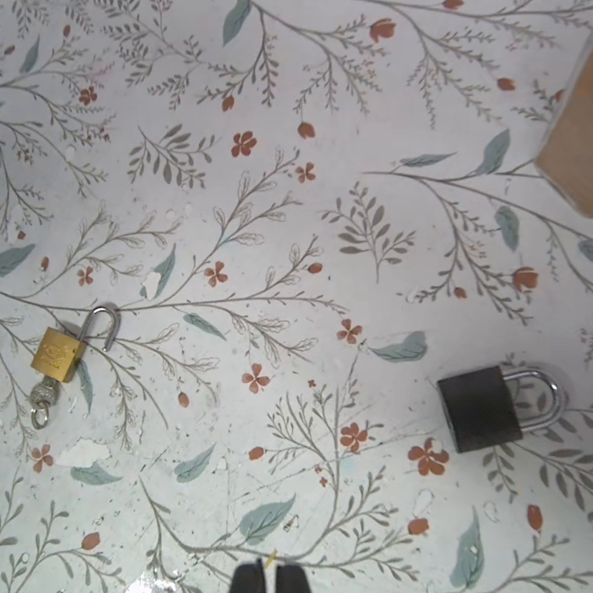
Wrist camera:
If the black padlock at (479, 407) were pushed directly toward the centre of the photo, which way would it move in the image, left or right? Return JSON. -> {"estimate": "left"}
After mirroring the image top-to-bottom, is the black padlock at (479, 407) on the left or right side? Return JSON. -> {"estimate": "right"}
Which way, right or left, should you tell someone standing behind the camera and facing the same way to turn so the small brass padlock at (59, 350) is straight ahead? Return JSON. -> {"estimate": "left"}
